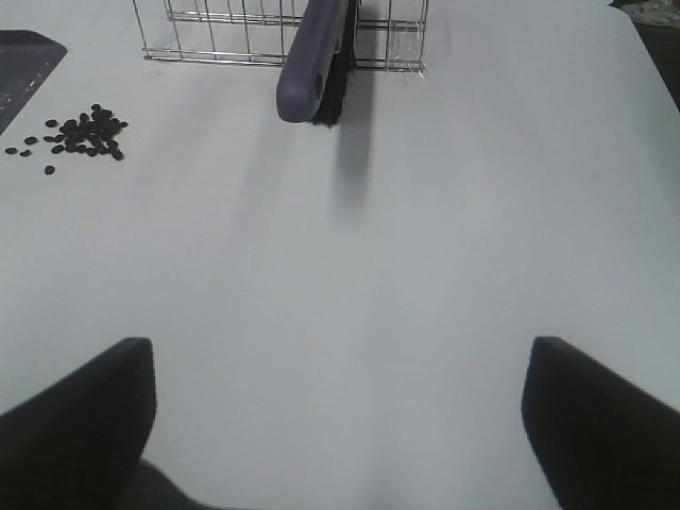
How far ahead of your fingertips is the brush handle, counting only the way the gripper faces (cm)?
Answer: Approximately 30.3cm
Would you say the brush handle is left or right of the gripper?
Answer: Left
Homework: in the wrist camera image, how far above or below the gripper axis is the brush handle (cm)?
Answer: Up by 6.8cm
